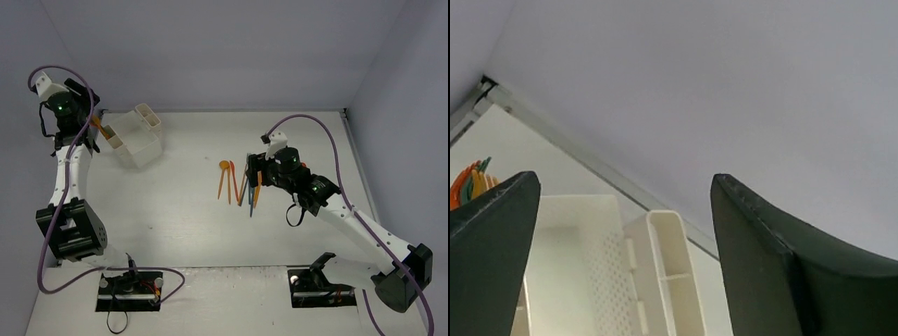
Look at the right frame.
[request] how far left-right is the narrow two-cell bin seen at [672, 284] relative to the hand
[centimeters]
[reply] Right by 3.5 centimeters.
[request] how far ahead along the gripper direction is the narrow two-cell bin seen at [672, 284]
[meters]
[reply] 0.064 meters.
